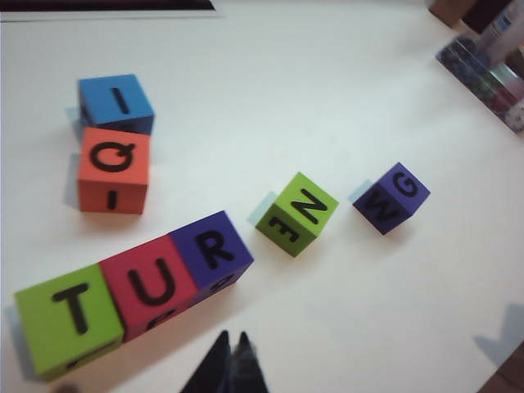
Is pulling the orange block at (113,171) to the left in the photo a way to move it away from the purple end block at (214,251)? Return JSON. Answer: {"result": "yes"}
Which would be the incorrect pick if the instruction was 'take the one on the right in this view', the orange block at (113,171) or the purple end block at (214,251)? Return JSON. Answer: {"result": "the orange block"}
